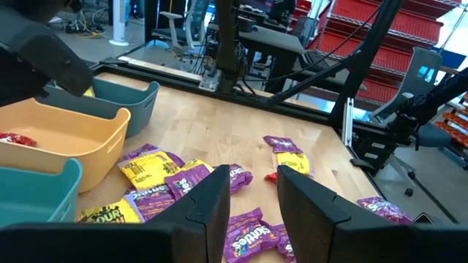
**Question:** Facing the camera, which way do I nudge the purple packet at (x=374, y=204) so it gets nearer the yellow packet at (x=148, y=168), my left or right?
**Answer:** right

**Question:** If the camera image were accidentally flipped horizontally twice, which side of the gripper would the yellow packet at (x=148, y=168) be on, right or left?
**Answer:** left

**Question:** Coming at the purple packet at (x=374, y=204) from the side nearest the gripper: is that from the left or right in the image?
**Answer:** left

